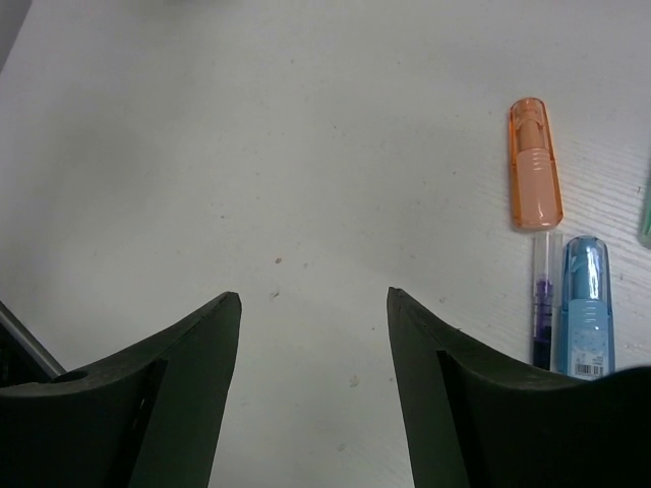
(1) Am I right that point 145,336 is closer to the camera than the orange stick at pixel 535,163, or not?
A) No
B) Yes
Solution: A
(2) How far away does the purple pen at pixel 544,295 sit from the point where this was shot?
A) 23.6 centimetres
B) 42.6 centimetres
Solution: A
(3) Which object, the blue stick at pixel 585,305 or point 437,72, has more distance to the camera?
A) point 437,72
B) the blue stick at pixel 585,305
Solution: A
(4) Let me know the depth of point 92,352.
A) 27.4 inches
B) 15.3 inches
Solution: B
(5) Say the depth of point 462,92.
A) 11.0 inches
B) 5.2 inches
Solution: A
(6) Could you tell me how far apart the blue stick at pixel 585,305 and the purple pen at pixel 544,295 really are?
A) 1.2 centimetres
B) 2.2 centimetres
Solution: B
